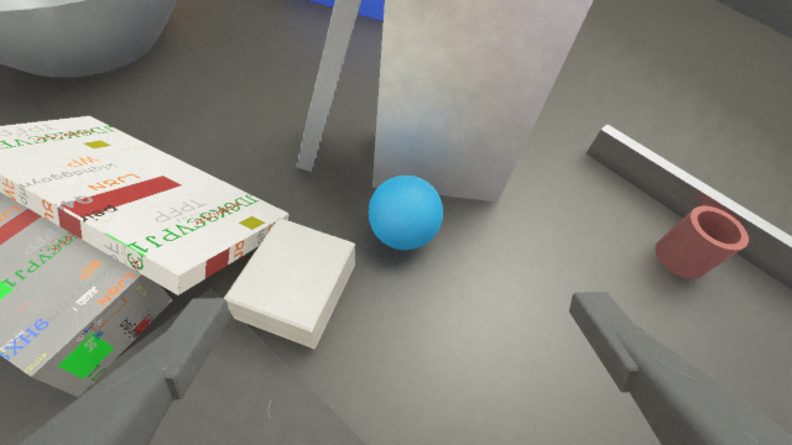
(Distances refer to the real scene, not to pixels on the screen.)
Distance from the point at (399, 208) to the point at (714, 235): 19.8 centimetres
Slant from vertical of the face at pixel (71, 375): 0°
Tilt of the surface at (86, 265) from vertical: 90°
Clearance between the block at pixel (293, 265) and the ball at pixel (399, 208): 1.6 centimetres
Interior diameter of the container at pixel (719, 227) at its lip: 2.4 centimetres
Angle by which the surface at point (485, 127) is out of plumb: 0°
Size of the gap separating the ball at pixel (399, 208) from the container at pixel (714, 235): 14.3 centimetres
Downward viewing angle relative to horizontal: 53°
